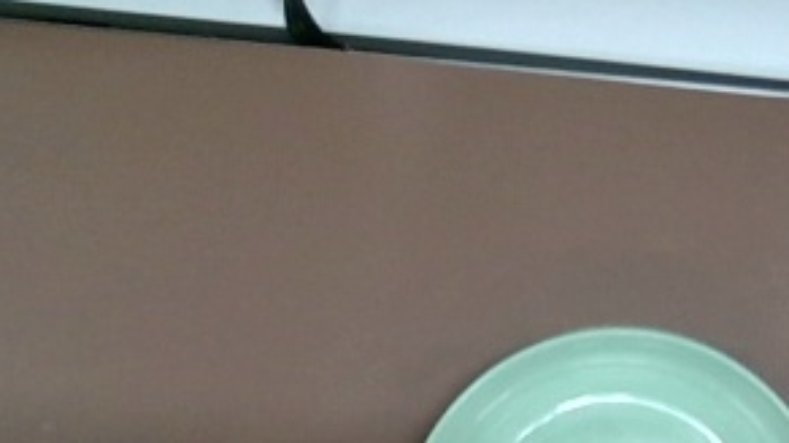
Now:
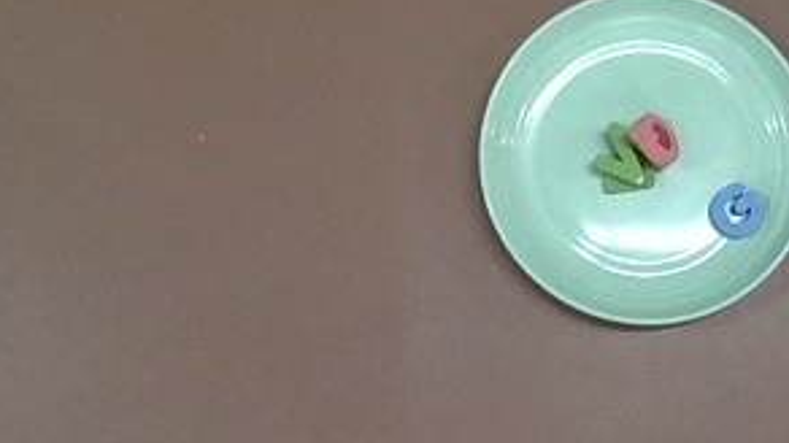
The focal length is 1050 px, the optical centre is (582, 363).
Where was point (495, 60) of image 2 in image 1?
[448, 387]
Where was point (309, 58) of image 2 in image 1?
[204, 345]
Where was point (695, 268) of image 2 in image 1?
out of view
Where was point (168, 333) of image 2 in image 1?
out of view
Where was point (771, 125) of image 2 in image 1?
out of view
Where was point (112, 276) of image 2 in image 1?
out of view
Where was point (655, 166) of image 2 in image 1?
out of view
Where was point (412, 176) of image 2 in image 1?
out of view
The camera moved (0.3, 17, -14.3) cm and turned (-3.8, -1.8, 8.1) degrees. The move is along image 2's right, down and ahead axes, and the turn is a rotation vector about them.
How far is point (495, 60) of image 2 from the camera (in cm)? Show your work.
Same point in image 1: (448, 387)
Lens distortion: small
With the camera's turn undone = (448, 387) rotated by (3.8, 1.8, -8.1) degrees = (481, 334)
Disparity in y = 334 - 60 = 274 px
Pixels from centre = 334 - 363 = -29 px
Depth = (focal length * move down - pixels from centre * move ahead) / disparity = (1050 * 17 - (-29) * (-14.3)) / 274 = (17850 - 414.7) / 274 = 17435.3 / 274 = 63.6 cm
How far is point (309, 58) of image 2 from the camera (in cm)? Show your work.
Same point in image 1: (204, 345)
Lens distortion: small
With the camera's turn undone = (204, 345) rotated by (3.8, 1.8, -8.1) degrees = (237, 327)
Disparity in y = 327 - 58 = 269 px
Pixels from centre = 327 - 363 = -36 px
Depth = (focal length * move down - pixels from centre * move ahead) / disparity = (1050 * 17 - (-36) * (-14.3)) / 269 = (17850 - 514.8) / 269 = 17335.2 / 269 = 64.4 cm
